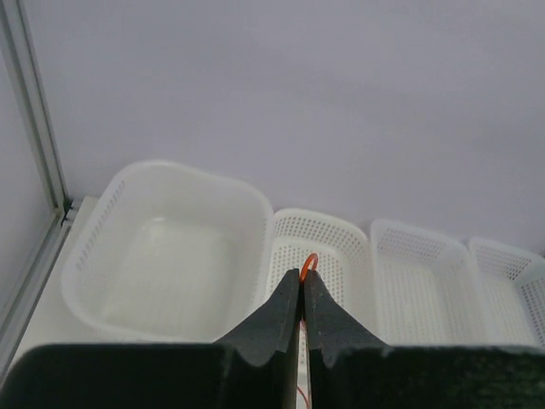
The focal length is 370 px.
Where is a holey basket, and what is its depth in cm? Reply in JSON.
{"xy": [167, 263], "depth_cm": 75.7}
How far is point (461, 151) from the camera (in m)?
0.722
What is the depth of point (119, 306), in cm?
67.6
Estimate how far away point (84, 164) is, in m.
0.733
